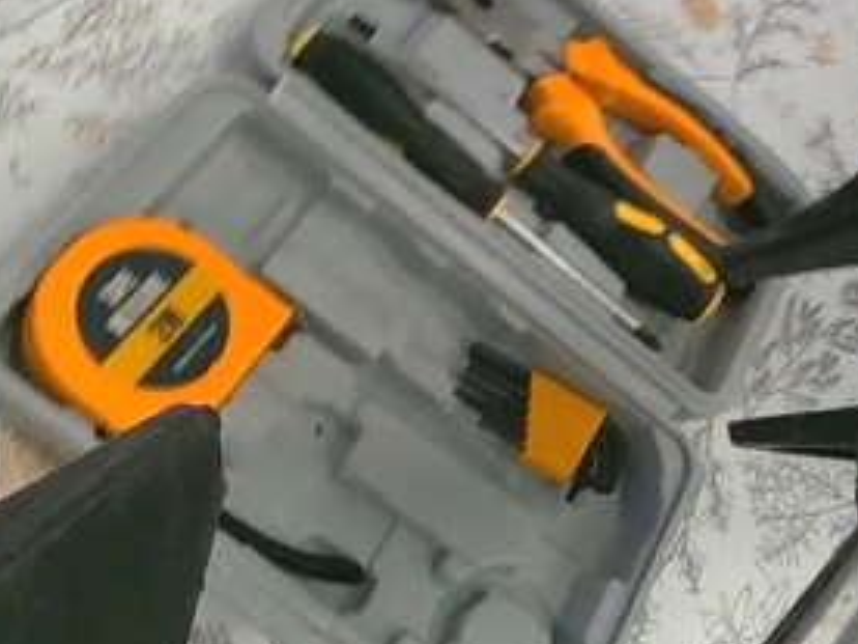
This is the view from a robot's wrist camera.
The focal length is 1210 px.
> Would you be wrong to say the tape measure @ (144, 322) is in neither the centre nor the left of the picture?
yes
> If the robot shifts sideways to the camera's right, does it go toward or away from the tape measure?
away from
